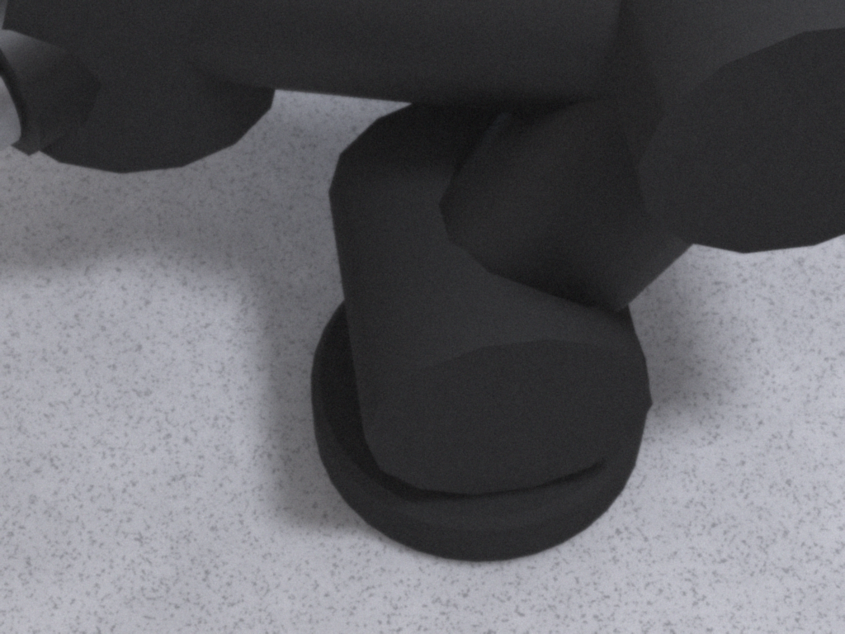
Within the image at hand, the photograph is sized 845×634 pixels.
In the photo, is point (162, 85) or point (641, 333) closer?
point (162, 85)

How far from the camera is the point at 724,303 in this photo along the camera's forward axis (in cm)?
78.9

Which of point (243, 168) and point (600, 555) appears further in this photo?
point (243, 168)

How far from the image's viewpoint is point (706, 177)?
0.543 m

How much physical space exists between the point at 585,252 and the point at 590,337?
0.106 ft

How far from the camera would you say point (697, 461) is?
2.438 ft

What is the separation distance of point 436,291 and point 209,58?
0.381 ft

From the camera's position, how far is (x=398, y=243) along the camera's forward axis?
0.641 metres

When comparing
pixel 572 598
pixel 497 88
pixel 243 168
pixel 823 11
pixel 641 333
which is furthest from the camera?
pixel 243 168

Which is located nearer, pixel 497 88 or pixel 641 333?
pixel 497 88

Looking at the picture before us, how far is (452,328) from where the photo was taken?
2.008 ft

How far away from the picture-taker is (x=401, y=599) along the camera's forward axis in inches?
27.86

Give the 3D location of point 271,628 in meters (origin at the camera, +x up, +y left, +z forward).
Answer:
(-0.123, 0.060, 0.701)

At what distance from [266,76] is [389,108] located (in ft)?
0.752

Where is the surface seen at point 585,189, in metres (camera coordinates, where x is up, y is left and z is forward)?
(0.042, -0.054, 0.586)

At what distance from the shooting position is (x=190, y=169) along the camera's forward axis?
2.731ft

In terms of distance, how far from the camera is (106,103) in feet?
2.122

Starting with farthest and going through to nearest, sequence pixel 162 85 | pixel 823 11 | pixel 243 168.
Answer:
pixel 243 168
pixel 162 85
pixel 823 11

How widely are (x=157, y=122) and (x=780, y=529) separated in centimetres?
30.0

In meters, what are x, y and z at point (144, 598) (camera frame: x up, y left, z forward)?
(-0.113, 0.111, 0.708)

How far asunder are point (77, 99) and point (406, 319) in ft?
0.466

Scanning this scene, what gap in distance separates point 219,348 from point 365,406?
0.151 meters

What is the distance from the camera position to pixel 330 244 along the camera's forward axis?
0.807 meters
